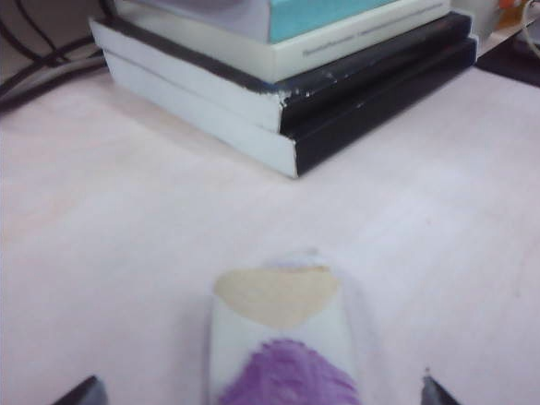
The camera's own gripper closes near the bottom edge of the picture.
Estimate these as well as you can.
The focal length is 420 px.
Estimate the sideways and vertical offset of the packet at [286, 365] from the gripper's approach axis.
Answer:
It's 0.4 cm right and 3.1 cm down.
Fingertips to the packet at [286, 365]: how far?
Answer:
Around 4.7 cm, I'd say.
